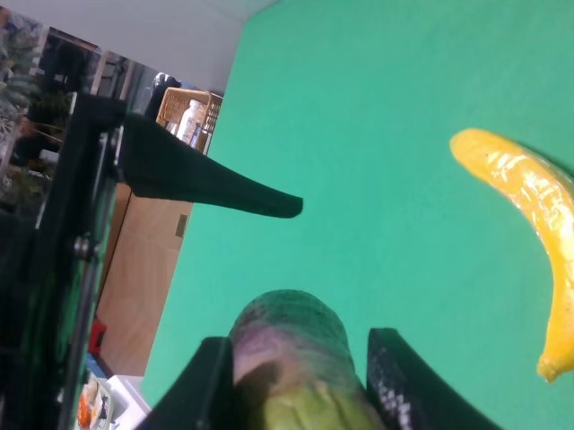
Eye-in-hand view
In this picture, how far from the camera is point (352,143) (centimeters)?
About 52.8 centimeters.
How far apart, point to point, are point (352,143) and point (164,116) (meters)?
About 0.762 meters.
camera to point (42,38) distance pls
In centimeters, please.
About 270.3 centimeters.
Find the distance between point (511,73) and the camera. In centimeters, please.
About 40.8 centimeters.
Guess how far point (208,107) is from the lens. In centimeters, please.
About 104.0 centimeters.
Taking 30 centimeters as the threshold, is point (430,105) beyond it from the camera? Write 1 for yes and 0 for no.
1
